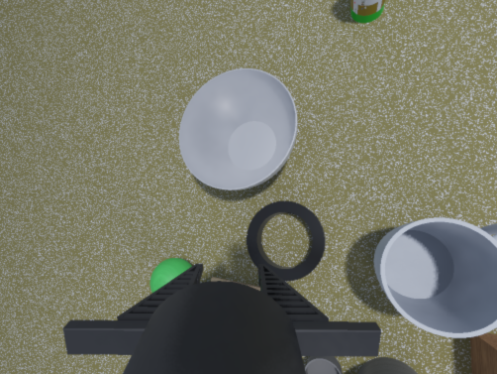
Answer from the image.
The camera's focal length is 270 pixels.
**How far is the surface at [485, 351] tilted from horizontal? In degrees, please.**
90

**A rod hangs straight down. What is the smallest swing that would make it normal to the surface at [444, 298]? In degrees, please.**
83

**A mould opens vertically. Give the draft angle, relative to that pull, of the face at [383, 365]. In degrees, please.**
1

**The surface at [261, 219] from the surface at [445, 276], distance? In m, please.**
0.230

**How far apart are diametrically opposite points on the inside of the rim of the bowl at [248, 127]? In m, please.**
0.162

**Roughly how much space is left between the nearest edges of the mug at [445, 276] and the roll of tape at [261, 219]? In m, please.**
0.058

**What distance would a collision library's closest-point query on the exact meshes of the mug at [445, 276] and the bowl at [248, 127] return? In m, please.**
0.139

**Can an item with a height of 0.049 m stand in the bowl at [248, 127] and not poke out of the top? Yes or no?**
yes

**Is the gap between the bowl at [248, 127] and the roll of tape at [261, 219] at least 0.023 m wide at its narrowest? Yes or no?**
yes

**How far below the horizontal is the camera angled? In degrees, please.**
69

